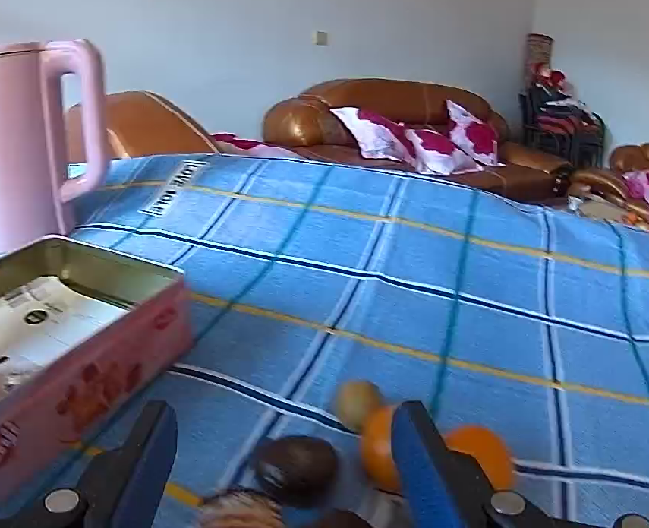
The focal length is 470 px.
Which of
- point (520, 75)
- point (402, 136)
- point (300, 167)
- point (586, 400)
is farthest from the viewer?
point (520, 75)

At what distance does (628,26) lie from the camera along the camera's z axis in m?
3.09

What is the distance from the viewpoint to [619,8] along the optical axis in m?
3.11

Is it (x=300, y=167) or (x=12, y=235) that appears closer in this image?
(x=12, y=235)

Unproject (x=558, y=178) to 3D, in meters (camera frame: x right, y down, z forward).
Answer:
(1.718, -0.632, 3.075)

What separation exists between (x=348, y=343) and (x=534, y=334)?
0.464 ft

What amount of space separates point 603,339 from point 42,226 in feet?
1.75

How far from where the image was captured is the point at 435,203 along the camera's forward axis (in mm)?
449

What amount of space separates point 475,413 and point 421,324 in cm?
9.0

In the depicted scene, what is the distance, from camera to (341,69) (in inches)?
112.42

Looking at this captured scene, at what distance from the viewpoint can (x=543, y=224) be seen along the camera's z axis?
417mm

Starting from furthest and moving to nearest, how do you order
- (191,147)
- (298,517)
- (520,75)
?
(520,75) → (191,147) → (298,517)

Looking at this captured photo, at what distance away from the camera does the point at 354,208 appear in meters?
0.45

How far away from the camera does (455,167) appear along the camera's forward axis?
2.56 meters

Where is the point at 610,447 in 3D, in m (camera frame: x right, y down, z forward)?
(0.167, 0.101, 0.216)

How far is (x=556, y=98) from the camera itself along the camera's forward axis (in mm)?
3438

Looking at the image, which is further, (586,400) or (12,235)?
(12,235)

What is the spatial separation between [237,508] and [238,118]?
2.64 meters

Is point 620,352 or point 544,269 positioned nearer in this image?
point 620,352

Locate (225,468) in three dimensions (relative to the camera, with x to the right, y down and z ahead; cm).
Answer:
(-4.5, 9.5, 19.9)

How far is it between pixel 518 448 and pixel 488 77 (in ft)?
13.39

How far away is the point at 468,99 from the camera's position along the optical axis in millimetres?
3247

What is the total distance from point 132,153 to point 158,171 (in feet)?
2.32
